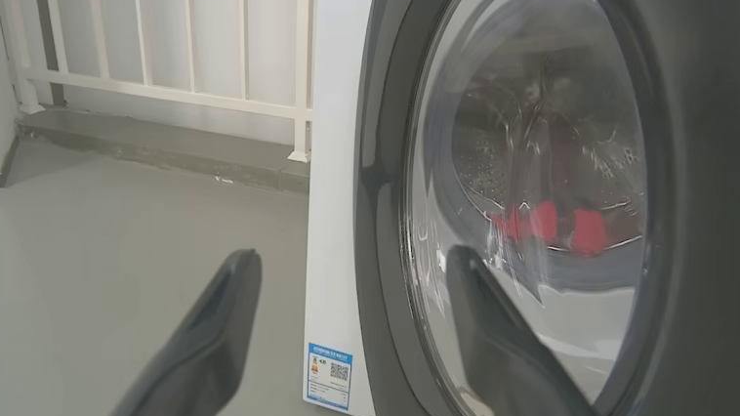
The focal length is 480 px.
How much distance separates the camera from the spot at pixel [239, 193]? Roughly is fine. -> 128 centimetres.
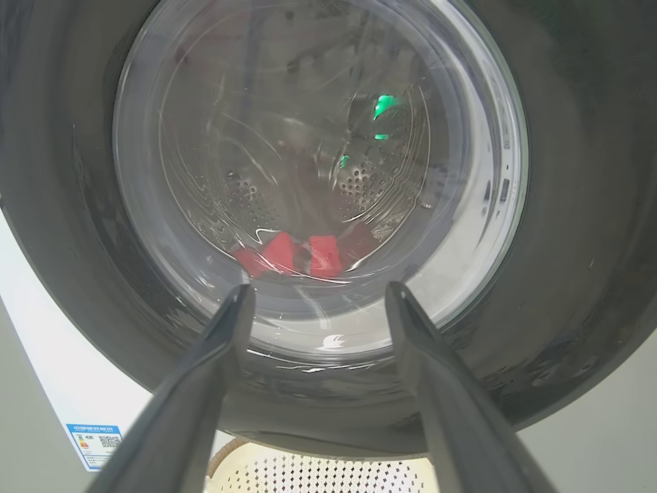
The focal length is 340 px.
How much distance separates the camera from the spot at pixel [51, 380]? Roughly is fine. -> 36 centimetres.
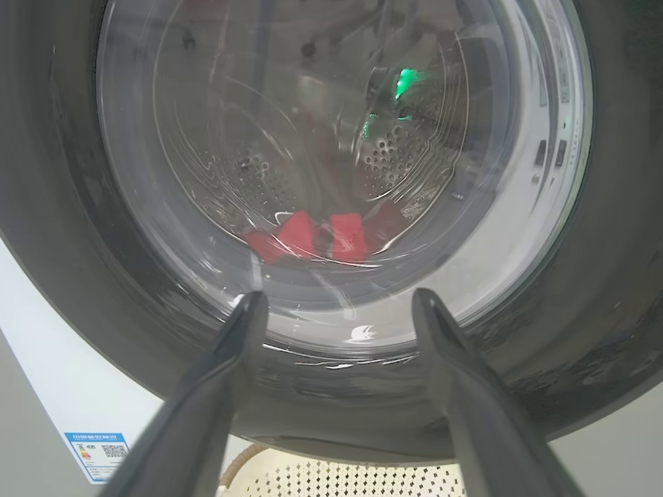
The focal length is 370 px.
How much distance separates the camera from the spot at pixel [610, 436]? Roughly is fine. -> 62 centimetres.
